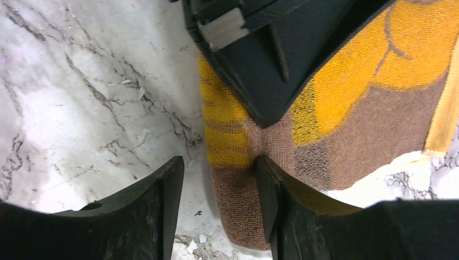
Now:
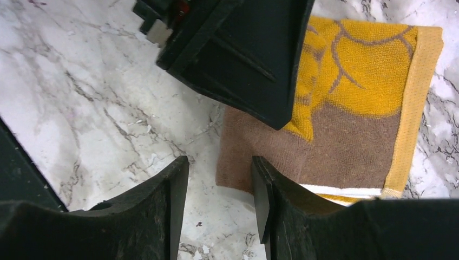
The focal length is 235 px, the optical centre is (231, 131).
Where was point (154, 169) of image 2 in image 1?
[146, 150]
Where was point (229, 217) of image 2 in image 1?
hidden
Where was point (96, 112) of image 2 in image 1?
[52, 60]
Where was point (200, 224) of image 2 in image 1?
[199, 213]
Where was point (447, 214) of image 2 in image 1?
on the gripper
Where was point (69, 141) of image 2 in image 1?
[1, 104]
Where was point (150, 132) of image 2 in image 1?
[143, 99]
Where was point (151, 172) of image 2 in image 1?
[141, 153]
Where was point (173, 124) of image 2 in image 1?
[177, 90]
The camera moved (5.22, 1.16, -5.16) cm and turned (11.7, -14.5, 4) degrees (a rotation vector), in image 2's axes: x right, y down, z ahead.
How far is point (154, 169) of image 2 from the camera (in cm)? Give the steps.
Same point in image 1: (146, 150)
Lens distortion: small
Without the rotation = (146, 150) rotated by (-11.7, 14.5, -4) degrees = (210, 201)
Parallax in x = 210 - 154 = 56 px
Pixels from centre = 210 - 231 = -21 px
Depth = (focal length × move right - pixels from centre × move ahead) / parallax = (235 × 5.22 - (-21) × (-5.16)) / 56 = (1226.7 - 108.36) / 56 = 1118.34 / 56 = 20.0 cm
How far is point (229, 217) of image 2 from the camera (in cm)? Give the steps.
Same point in image 1: hidden, so can't triangulate
Depth by eye ≈ 20.9 cm
